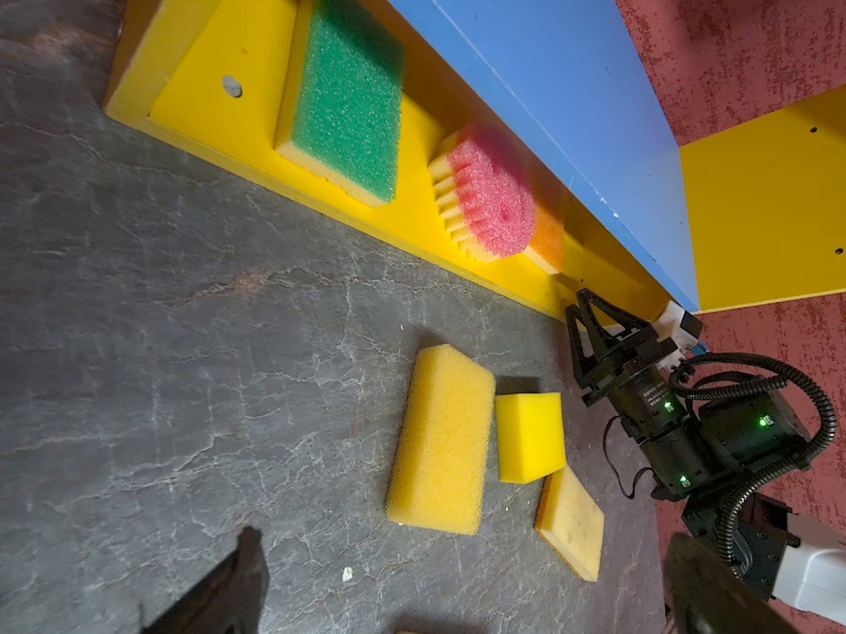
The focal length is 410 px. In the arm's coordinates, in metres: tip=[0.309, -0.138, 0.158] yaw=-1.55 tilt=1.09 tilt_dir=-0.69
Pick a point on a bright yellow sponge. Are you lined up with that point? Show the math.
Bright yellow sponge: pixel (440, 463)
Where the gripper would land, going straight down: (199, 508)
Error right in the image ~ 0.131 m
Error up in the image ~ 0.015 m
Image right, in the arm's axes = (cos(yaw), sin(yaw)) = (cos(-1.55), sin(-1.55)) = (0.021, -1.000)
Image up, in the arm's axes = (-sin(yaw), cos(yaw)) = (1.000, 0.021)
Move = error right * image right + error up * image up = 0.131 * (0.021, -1.000) + 0.015 * (1.000, 0.021) = (0.018, -0.131) m
Goal = tip + move = (0.309, -0.138) + (0.018, -0.131) = (0.327, -0.269) m
Distance to move = sqrt(0.018**2 + (-0.131)**2) = 0.132 m
Lined up (within 0.02 m)? 0.132 >= 0.02, so no
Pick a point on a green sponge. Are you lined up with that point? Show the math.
Green sponge: pixel (339, 126)
Where the gripper would land, going straight down: (199, 508)
Error right in the image ~ 0.030 m
Error up in the image ~ 0.190 m
Image right, in the arm's axes = (cos(yaw), sin(yaw)) = (cos(-1.55), sin(-1.55)) = (0.021, -1.000)
Image up, in the arm's axes = (-sin(yaw), cos(yaw)) = (1.000, 0.021)
Move = error right * image right + error up * image up = 0.030 * (0.021, -1.000) + 0.190 * (1.000, 0.021) = (0.191, -0.026) m
Goal = tip + move = (0.309, -0.138) + (0.191, -0.026) = (0.500, -0.164) m
Distance to move = sqrt(0.191**2 + (-0.026)**2) = 0.193 m
Lined up (within 0.02 m)? 0.193 >= 0.02, so no
